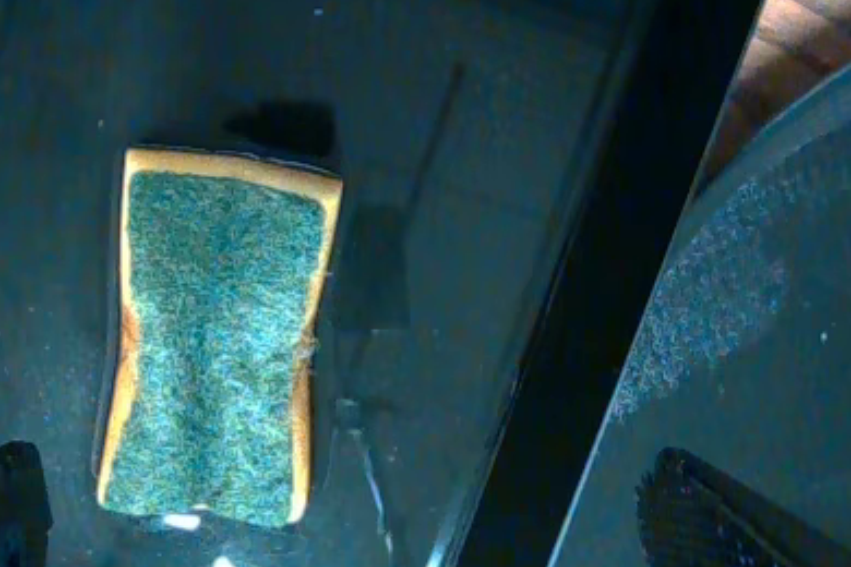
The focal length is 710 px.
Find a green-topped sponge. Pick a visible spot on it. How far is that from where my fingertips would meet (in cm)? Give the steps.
Where the fingertips would meet: at (340, 485), depth ≈ 9.5 cm
Green-topped sponge: at (225, 232), depth ≈ 17.0 cm
Ahead = object depth - fingertip depth = 17.0 - 9.5 = 7.5 cm
Right of the fingertips ≈ -2.8 cm
Down from the fingertips ≈ -3.4 cm
Straight-line distance = sqrt(ahead^2 + right^2 + down^2) = sqrt(7.5^2 + (-2.8)^2 + (-3.4)^2) = 8.7 cm
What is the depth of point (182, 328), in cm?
17.3
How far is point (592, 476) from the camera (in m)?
0.215
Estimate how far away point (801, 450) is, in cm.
22.4
